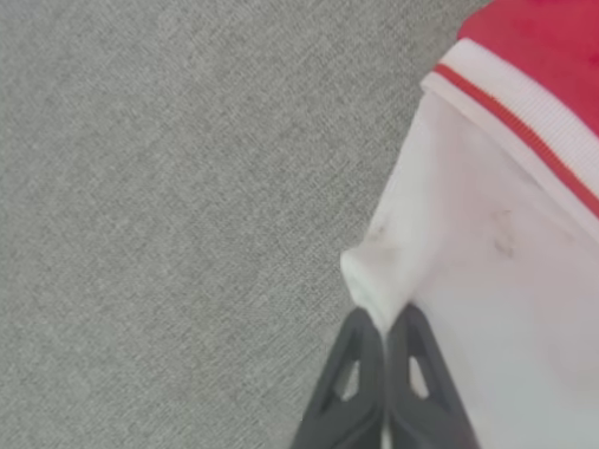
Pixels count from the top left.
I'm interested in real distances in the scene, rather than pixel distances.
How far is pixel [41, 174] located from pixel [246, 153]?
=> 83 mm
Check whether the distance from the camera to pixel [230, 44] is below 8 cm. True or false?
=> False
